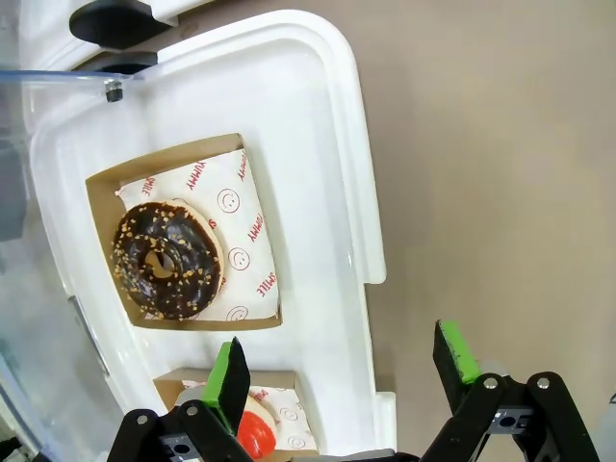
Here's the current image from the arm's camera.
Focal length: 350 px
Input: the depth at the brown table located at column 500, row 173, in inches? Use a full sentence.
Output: Looking through the camera, the brown table located at column 500, row 173 is about 8.1 in away.
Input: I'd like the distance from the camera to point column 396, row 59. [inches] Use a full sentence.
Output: In this image, the depth of point column 396, row 59 is roughly 7.8 in.
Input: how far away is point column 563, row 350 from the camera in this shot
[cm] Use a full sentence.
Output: The estimated depth of point column 563, row 350 from the camera is 23.3 cm.
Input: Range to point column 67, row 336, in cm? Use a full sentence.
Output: The distance from the camera to point column 67, row 336 is 29.3 cm.
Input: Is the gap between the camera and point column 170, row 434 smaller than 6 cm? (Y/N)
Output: N
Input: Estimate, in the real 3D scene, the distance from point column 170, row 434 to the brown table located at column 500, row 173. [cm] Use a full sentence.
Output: The real-world distance between point column 170, row 434 and the brown table located at column 500, row 173 is approximately 23.1 cm.
